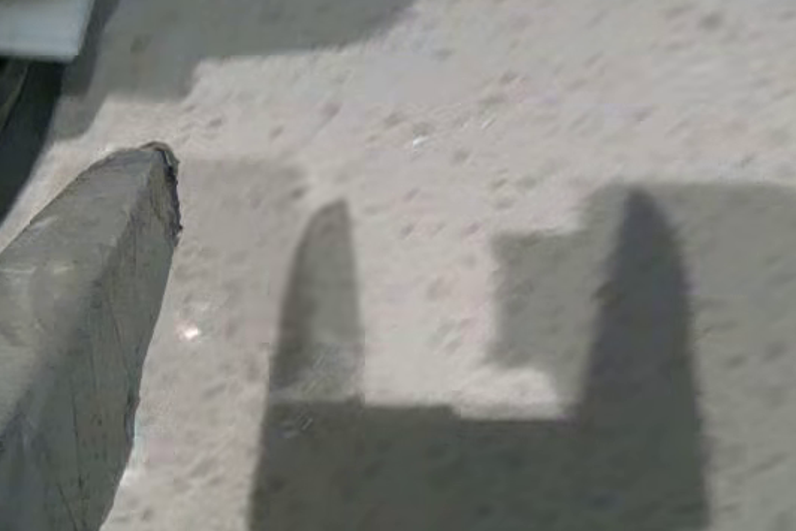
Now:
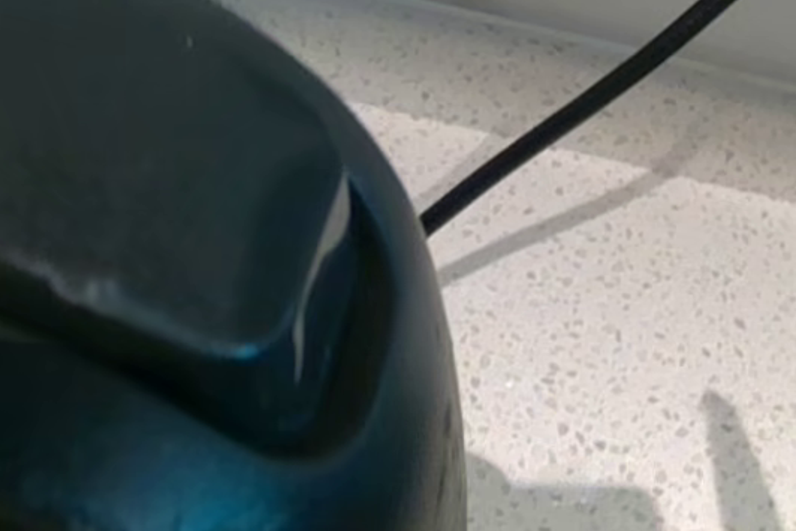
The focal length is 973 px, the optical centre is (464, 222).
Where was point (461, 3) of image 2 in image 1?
out of view
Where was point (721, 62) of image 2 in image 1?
out of view
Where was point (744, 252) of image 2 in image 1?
out of view
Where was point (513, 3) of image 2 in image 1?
out of view
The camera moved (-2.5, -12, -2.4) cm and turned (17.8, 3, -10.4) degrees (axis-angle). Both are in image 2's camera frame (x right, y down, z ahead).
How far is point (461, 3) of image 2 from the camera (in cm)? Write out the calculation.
Same point in image 1: out of view, so can't triangulate
Depth by eye ≈ 32.9 cm
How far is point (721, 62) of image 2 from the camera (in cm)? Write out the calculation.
Same point in image 1: out of view, so can't triangulate
Depth by eye ≈ 33.7 cm
